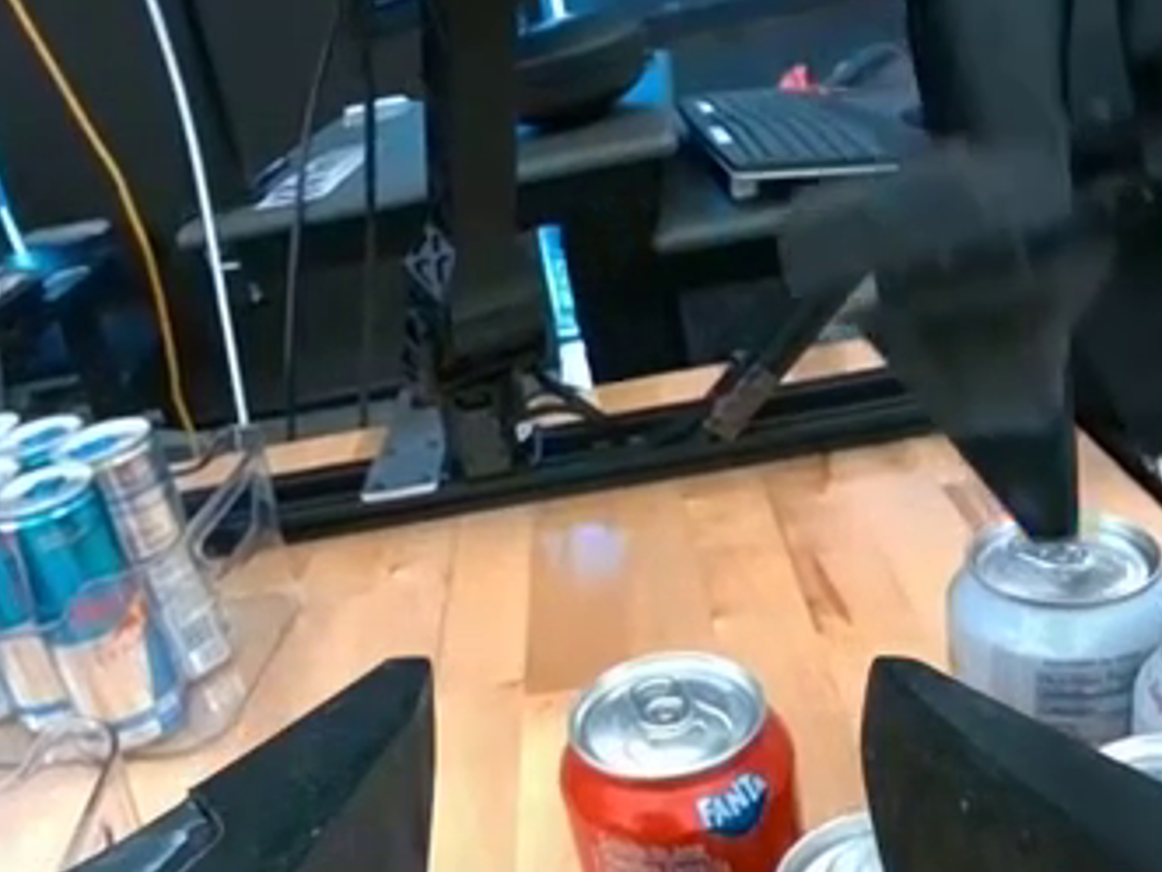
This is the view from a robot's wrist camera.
Towing the red can at column 677, row 772 and the blue-tabbed can at column 47, row 509 away from the lens together, is the red can at column 677, row 772 the trailing one?
[A] no
[B] yes
[B]
If y grows downward from the top of the photo, does the blue-tabbed can at column 47, row 509 have a bigger y than the red can at column 677, row 772?
[A] no
[B] yes
[A]
Suppose two copies of the blue-tabbed can at column 47, row 509 slid sideways at the same speed in opposite directions. Which way, left or right, is the one that exits the photo last going?
[A] left
[B] right
[B]
Seen from the reverse side of a transparent slide of this photo, which side of the blue-tabbed can at column 47, row 509 is the red can at column 677, row 772 on: left or right?
[A] right
[B] left
[B]
